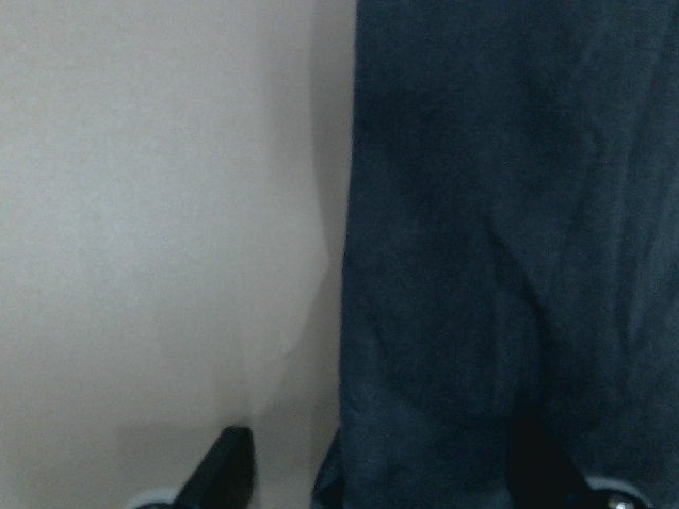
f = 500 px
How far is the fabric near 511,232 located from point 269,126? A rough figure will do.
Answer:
About 69 mm.
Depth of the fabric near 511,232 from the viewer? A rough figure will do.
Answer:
About 129 mm.
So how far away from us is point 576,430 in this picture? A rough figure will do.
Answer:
About 134 mm.
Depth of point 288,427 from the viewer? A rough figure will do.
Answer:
About 140 mm.
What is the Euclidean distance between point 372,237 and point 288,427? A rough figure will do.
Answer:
About 59 mm.
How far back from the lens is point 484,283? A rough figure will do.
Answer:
About 131 mm.
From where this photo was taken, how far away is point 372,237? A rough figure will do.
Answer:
About 131 mm.
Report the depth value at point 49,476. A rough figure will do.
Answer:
About 135 mm.
